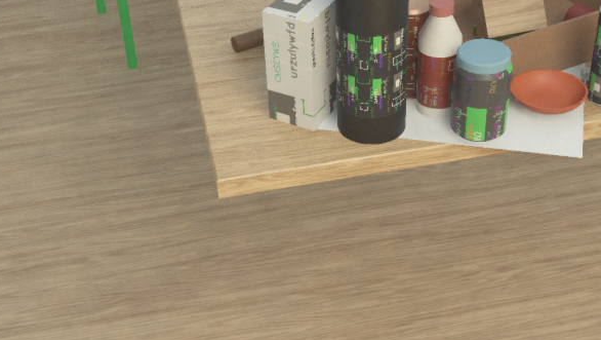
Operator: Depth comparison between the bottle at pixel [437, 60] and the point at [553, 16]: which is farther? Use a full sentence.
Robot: Checking the bottle at pixel [437, 60] against the point at [553, 16], the farther from the camera turns out to be the point at [553, 16].
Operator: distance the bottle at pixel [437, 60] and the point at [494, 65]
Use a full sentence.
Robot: A string stretched from the bottle at pixel [437, 60] to the point at [494, 65] would measure 0.09 m.
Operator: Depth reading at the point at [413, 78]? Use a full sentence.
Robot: From where the picture was taken, the point at [413, 78] is about 1.26 m away.
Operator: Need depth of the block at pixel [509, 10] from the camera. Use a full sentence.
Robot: The z-distance from the camera to the block at pixel [509, 10] is 1.33 m.
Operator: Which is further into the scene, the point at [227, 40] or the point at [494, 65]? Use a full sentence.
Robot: For the point at [227, 40] versus the point at [494, 65], the deeper object is the point at [227, 40].
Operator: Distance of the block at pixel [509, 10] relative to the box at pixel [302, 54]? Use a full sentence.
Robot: The vector from the box at pixel [302, 54] to the block at pixel [509, 10] has a length of 0.34 m.
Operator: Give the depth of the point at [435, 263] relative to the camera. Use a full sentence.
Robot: Measured from the camera, the point at [435, 263] is 2.04 m away.
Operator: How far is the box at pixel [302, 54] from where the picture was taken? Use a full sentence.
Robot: The z-distance from the camera to the box at pixel [302, 54] is 1.17 m.
